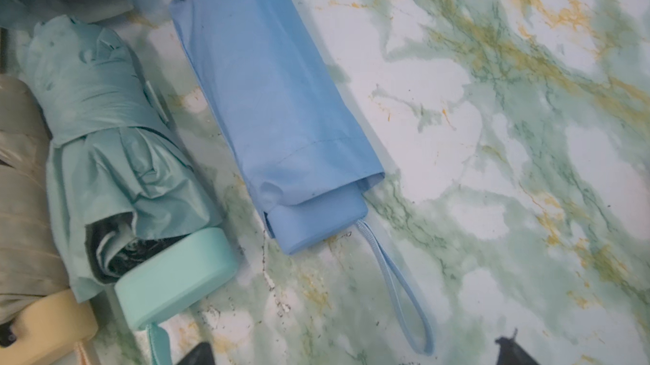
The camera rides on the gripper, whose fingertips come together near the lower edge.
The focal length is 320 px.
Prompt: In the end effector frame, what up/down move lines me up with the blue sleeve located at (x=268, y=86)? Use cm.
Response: Moving 5.0 cm up aligns it.

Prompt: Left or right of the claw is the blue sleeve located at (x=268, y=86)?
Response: From what I can see, left.

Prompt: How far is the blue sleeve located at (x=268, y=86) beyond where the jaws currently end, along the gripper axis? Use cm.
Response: Roughly 11.9 cm ahead of the tips.

